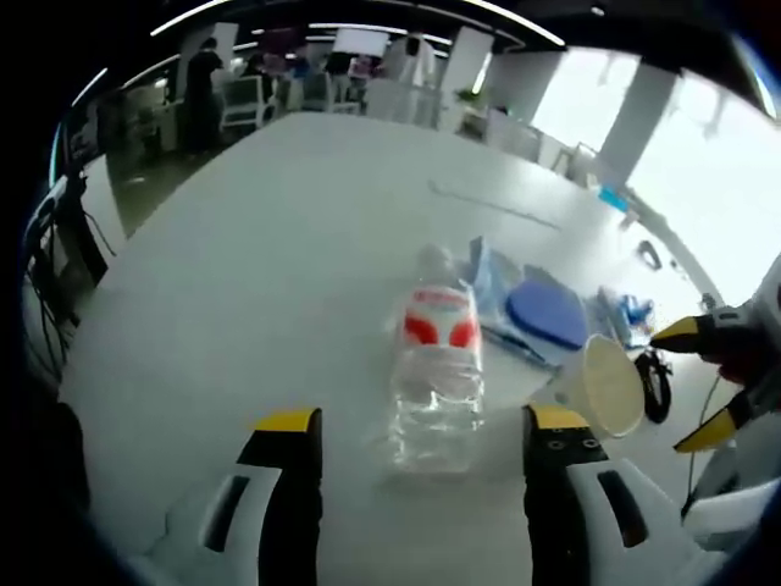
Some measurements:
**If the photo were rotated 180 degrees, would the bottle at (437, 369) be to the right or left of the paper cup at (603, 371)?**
right

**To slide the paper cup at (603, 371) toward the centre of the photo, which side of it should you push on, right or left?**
right

